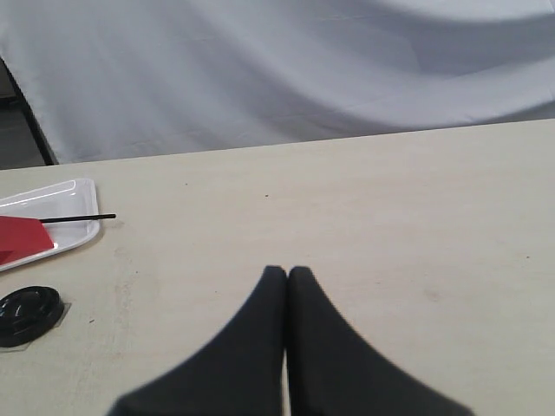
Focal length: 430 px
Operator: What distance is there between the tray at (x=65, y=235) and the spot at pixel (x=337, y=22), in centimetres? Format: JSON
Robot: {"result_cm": 84}
